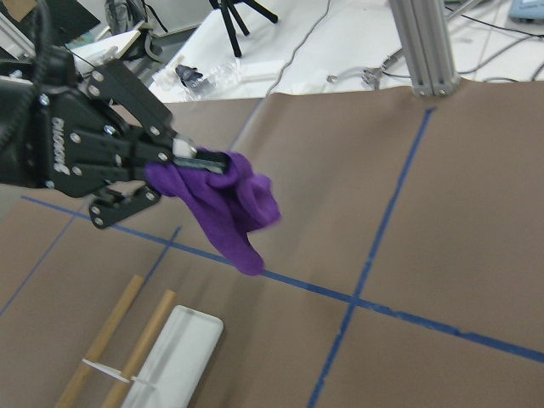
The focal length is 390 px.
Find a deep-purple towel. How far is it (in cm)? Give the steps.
Pixel: (233, 203)
Edge pixels: (199, 223), (252, 169)
Size in the image = √((252 - 199)² + (223 - 169)²) = 76 px
Actual size ≈ 5.9 cm
Depth = focal length × actual size / size in the image = 390 × 5.9 / 76 = 30.3 cm
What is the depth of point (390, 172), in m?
0.603
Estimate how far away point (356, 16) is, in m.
1.123
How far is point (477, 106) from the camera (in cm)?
59.4
